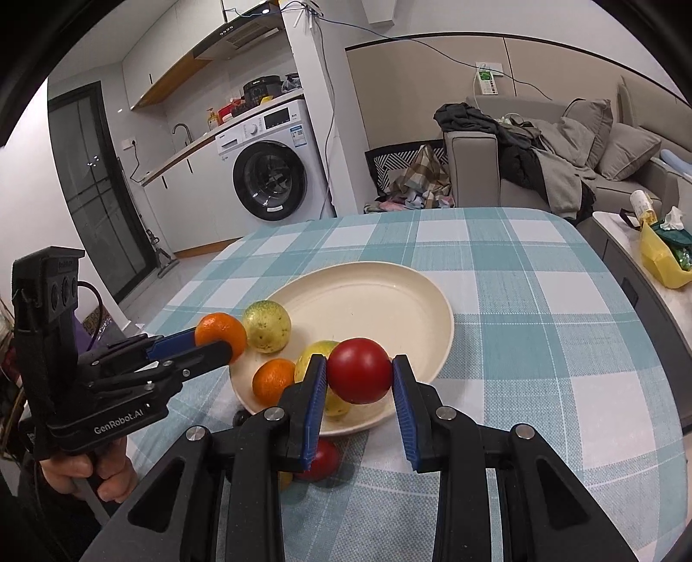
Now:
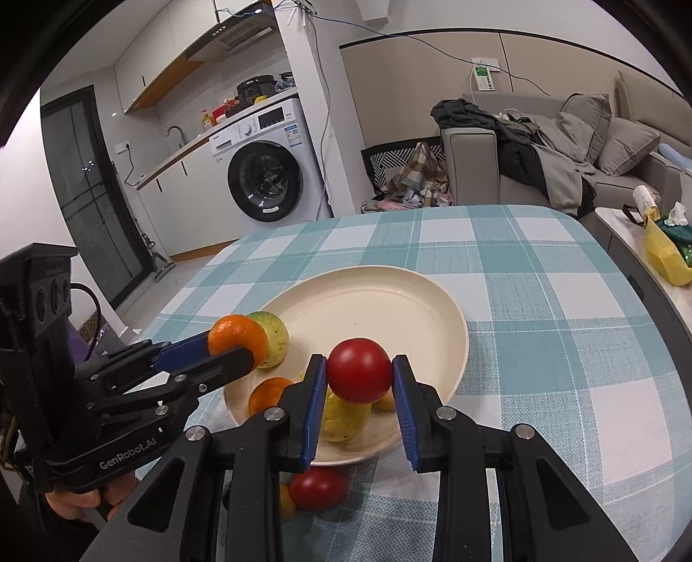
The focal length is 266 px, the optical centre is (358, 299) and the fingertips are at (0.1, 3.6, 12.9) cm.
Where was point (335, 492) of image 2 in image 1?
[328, 463]
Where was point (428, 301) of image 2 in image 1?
[420, 295]
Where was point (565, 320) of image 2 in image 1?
[550, 314]
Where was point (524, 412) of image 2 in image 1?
[506, 396]
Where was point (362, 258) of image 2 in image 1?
[361, 255]
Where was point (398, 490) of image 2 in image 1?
[390, 463]
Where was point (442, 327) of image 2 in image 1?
[432, 318]
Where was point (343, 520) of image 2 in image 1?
[335, 489]
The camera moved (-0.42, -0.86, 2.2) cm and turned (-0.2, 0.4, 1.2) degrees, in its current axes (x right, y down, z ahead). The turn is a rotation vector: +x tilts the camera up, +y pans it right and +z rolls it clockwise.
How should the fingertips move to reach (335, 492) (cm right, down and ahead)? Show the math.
Match in image 1: (328, 463)
Lens distortion: too large to triangulate
Estimated depth ≈ 12.0 cm
Right of the camera ≈ -1.3 cm
Down from the camera ≈ 10.9 cm
From the fingertips = (right, down, depth) - fingertips = (-1.3, 10.9, 12.0) - (0.1, 3.6, 12.9) = (-1.4, 7.3, -0.9) cm
Between the fingers? no
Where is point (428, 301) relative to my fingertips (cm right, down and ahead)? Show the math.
Match in image 1: (420, 295)
Lens distortion: small
With the camera's turn undone = (420, 295) rotated by (0.2, -0.4, -1.2) degrees = (418, 293)
Parallax in x = 418 - 428 = -10 px
Pixels from centre = 418 - 358 = 60 px
Depth = (focal length * move right - pixels from centre * move ahead) / parallax = (266 * (-0.42) - 60 * 2.2) / (-10) = (-111.72 - 132) / (-10) = -243.72 / (-10) = 24.4 cm
Right of the camera ≈ 6.6 cm
Down from the camera ≈ 0.2 cm
From the fingertips = (right, down, depth) - fingertips = (6.6, 0.2, 24.4) - (0.1, 3.6, 12.9) = (6.5, -3.4, 11.5) cm
Between the fingers? no
